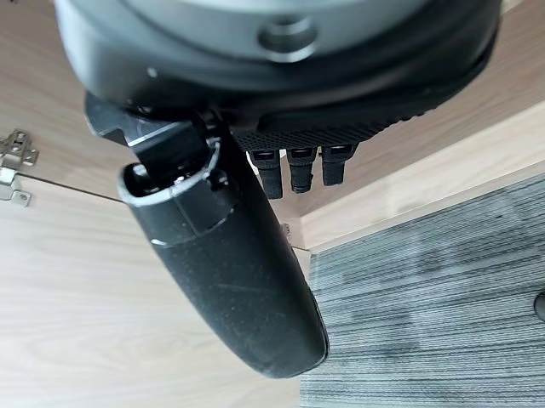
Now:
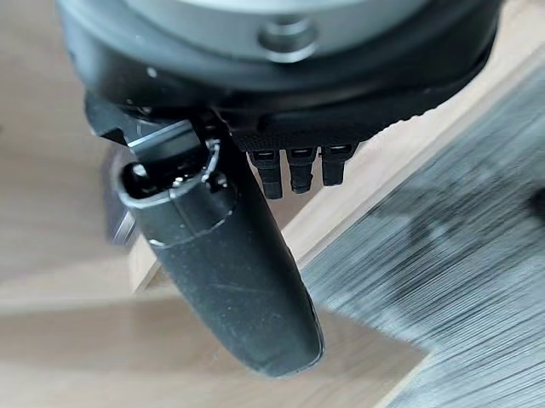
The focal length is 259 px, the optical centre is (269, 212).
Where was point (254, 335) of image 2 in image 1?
on the gripper
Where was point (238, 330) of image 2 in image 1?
on the gripper
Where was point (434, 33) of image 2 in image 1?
on the gripper
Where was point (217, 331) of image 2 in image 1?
on the gripper
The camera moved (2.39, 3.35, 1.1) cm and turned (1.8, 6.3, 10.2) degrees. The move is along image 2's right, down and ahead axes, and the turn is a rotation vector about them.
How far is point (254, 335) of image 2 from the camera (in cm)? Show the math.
In image 1: it moves with the camera, so can't triangulate
Depth ≈ 7.6 cm
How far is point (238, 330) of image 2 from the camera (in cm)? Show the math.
In image 1: it moves with the camera, so can't triangulate
Depth ≈ 7.4 cm
